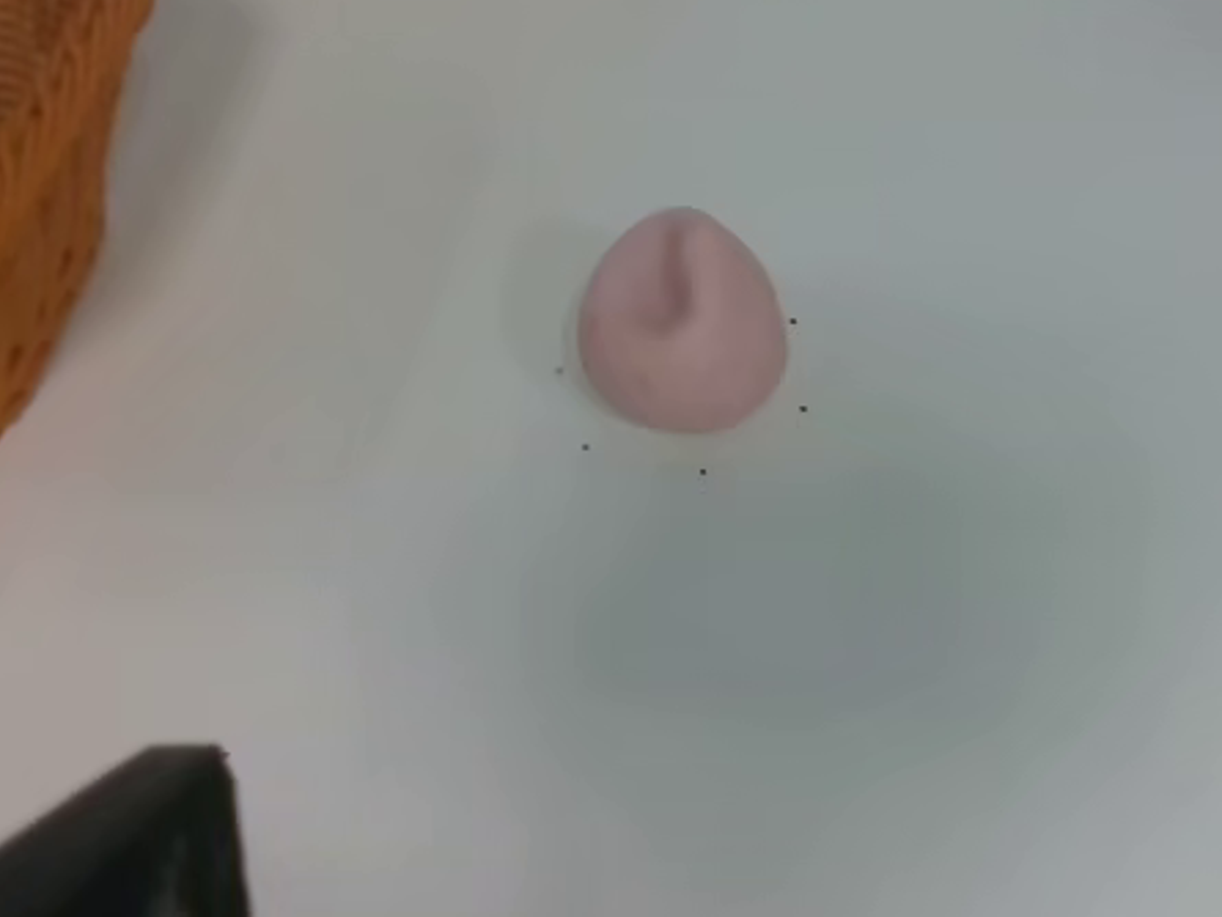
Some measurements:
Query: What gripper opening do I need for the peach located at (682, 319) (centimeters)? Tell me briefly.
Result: Approximately 6.6 cm.
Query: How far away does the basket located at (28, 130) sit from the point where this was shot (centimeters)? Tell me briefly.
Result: About 44.9 cm.
